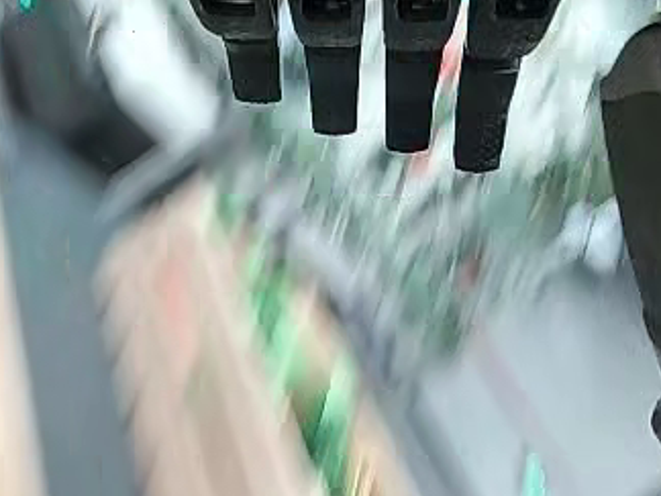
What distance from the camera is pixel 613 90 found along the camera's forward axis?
2.77 inches

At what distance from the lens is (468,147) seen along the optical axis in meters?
0.163

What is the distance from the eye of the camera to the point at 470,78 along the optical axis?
14.1cm

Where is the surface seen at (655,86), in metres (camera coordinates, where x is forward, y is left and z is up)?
(0.064, -0.035, 0.018)

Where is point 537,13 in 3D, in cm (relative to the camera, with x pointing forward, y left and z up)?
(10.8, -3.8, 4.3)

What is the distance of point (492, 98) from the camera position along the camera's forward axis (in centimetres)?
14.3

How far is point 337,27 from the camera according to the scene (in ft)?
0.409

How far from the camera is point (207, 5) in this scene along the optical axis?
4.46 inches

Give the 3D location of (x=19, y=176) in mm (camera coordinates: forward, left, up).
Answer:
(707, 344, 82)

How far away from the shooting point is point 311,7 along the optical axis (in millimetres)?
117

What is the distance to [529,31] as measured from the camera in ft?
0.380

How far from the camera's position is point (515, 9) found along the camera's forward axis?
109 millimetres
